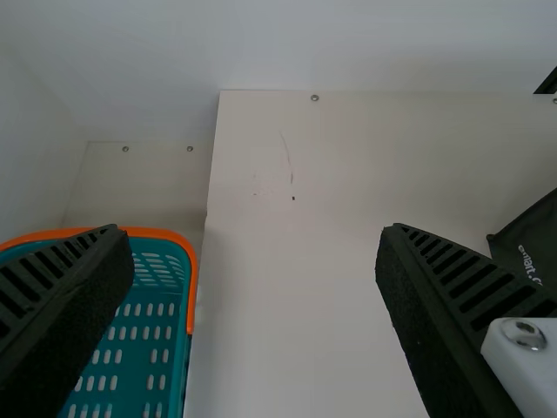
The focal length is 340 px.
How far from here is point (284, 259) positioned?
0.465m

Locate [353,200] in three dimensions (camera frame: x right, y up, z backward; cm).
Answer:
(11.3, 0.5, -51.0)

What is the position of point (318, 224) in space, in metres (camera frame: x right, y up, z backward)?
(0.058, -0.029, -0.490)

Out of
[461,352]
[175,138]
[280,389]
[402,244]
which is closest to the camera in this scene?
[461,352]

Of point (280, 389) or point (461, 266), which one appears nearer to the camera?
point (461, 266)

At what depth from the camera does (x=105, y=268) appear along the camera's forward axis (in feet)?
0.310

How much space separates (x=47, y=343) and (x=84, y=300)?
0.015 metres

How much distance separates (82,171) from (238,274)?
48.2cm

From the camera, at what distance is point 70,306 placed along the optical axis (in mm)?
78

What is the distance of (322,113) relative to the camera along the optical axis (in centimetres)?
59.3

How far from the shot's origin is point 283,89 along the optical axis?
2.040 ft

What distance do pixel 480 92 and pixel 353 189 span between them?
330 millimetres

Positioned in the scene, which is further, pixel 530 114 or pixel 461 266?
pixel 530 114

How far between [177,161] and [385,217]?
1.494 feet

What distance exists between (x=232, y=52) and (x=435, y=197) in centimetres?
39.6

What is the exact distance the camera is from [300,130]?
0.575m

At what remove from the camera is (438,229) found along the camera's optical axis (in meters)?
0.489

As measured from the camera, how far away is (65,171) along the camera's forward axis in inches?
27.01

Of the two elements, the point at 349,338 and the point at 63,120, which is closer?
the point at 349,338

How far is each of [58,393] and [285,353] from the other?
0.364 meters

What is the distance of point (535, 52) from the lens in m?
0.548

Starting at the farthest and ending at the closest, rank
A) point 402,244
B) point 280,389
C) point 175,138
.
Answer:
point 175,138 > point 280,389 > point 402,244

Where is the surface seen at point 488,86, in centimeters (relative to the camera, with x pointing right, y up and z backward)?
(38.1, 21.2, -61.0)
